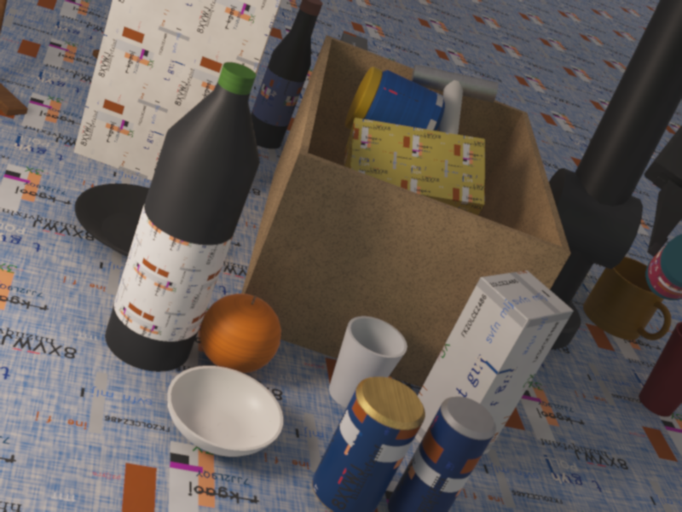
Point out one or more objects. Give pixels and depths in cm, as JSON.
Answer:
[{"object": "bowl", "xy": [223, 410], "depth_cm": 93.6}, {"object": "bottle", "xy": [285, 78], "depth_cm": 141.3}, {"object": "can", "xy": [368, 445], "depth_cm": 83.5}]

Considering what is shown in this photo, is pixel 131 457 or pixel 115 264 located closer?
pixel 131 457

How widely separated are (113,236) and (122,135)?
17.7cm

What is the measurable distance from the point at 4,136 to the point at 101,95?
13.5cm

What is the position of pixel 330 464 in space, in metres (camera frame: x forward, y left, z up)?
(0.868, 0.010, -0.188)

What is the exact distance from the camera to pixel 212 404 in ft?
3.075

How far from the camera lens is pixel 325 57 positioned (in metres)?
1.230

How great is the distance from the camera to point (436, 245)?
1.005 meters

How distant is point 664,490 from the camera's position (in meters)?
1.103

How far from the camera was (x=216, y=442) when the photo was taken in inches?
35.28

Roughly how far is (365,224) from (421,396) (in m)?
0.188

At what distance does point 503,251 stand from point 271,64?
567 millimetres

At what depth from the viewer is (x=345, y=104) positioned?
4.422 ft

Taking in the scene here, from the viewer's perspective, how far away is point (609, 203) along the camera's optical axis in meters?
1.195

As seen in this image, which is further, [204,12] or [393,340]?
[204,12]

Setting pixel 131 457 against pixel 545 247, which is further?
pixel 545 247

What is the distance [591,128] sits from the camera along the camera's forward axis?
217.7 centimetres

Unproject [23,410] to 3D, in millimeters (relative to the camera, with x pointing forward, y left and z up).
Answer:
(847, 279, -136)
